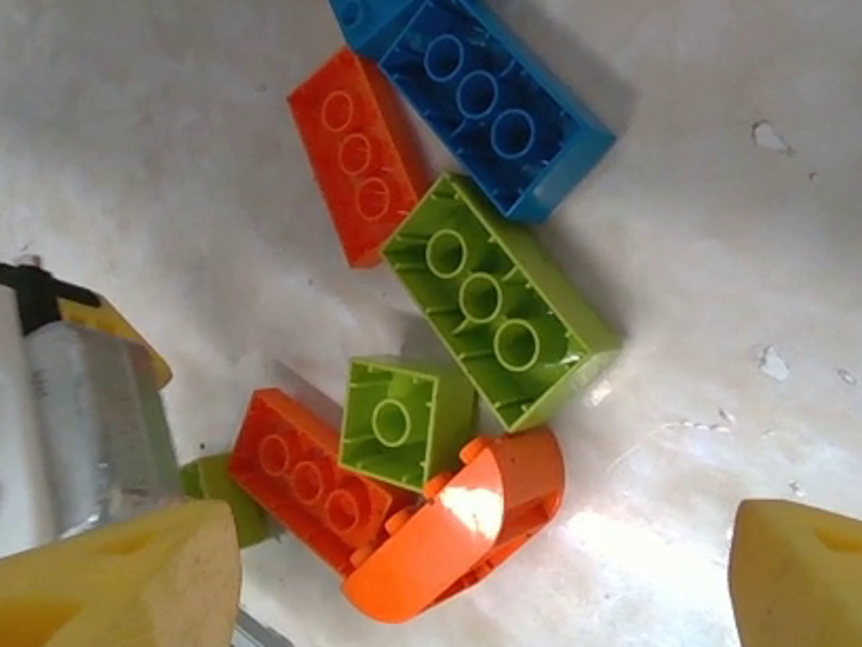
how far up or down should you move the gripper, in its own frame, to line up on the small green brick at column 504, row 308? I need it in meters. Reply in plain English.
For the arm to point straight at the small green brick at column 504, row 308, its up/down shift in gripper coordinates is 0.039m down.
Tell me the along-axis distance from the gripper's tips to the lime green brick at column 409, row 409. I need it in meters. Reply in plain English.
Along the tool axis, the lime green brick at column 409, row 409 sits beyond the tool tip by 0.114m.
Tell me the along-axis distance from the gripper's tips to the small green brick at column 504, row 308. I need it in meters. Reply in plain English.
Along the tool axis, the small green brick at column 504, row 308 sits beyond the tool tip by 0.114m.
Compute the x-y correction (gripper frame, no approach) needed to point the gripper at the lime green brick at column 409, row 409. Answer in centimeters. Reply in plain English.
To line the gripper up with the lime green brick at column 409, row 409 in its own frame, it should move 1.9cm left and 7.1cm down.
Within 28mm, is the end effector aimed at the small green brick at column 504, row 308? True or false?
False
